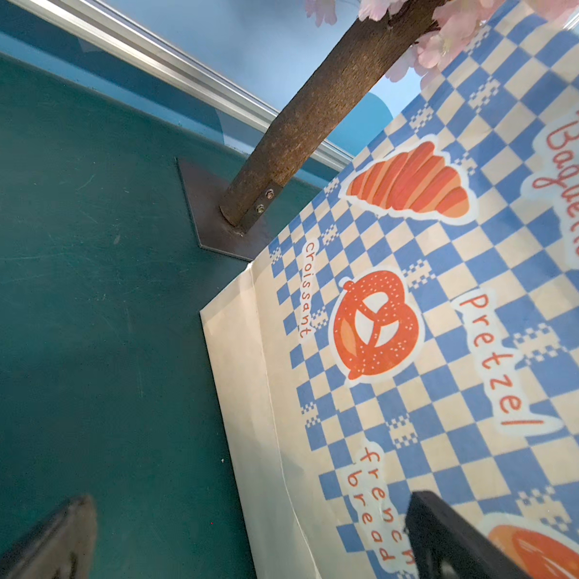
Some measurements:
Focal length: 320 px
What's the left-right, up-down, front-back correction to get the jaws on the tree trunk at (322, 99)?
0.067 m to the right, then 0.115 m up, then 0.300 m forward
